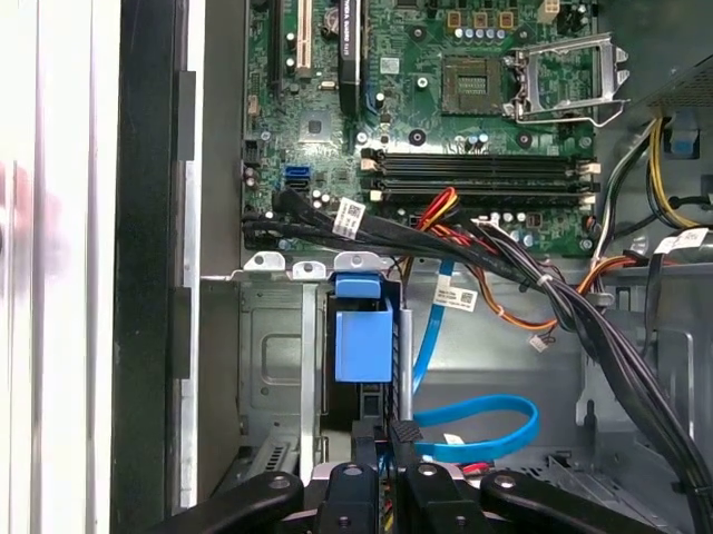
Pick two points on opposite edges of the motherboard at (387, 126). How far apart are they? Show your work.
Actual size ≈ 24.2 cm
Endpoints: (247, 125), (594, 128)
Apparent size = √((594 − 247)² + (128 − 125)²) = 347 px
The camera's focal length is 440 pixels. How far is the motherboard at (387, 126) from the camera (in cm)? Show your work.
Distance from the camera = focal length × actual size / apparent size = 440 × 24.2 / 347 = 30.7 cm
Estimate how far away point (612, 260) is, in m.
0.282
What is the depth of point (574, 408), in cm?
32.0
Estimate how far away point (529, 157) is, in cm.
30.1
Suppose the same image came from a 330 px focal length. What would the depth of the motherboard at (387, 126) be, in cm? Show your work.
Distance from the camera = focal length × actual size / apparent size = 330 × 24.2 / 347 = 23.0 cm
